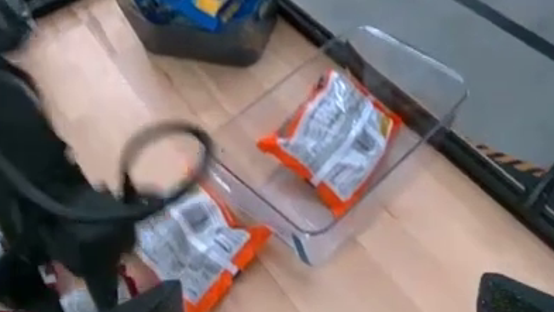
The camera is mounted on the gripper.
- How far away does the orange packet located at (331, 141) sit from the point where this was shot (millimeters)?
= 480
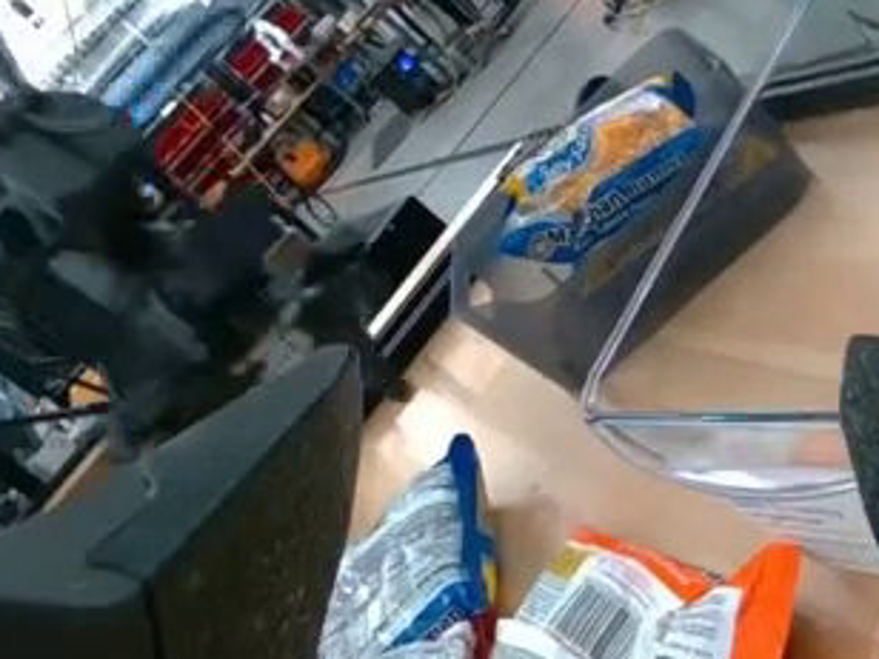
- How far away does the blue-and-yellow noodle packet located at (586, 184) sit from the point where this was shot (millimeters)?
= 503
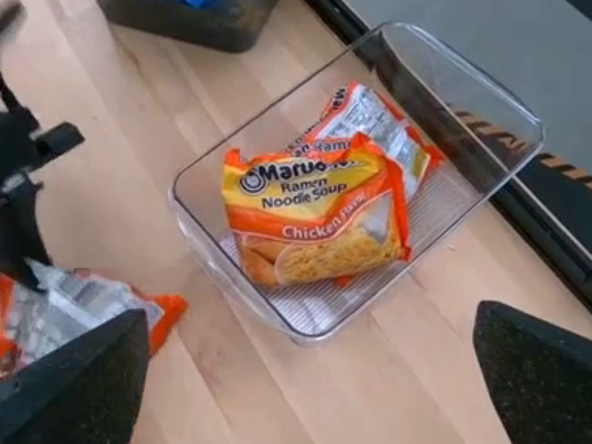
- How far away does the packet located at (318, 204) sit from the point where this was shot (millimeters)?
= 366
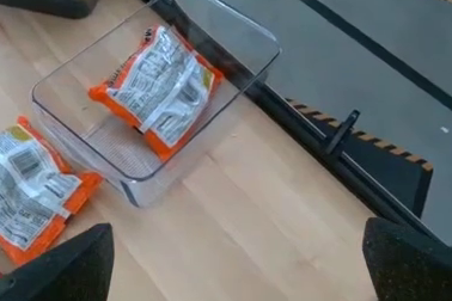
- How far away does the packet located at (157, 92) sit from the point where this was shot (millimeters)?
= 436
